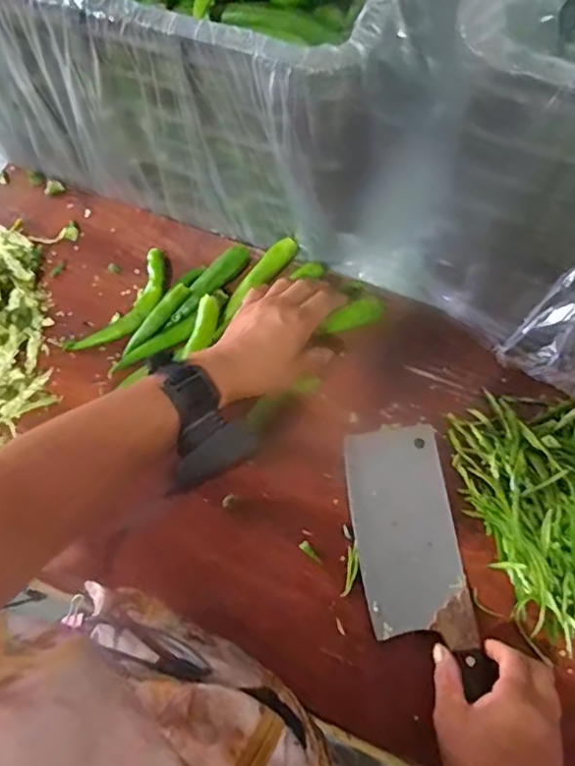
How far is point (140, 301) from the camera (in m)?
0.59
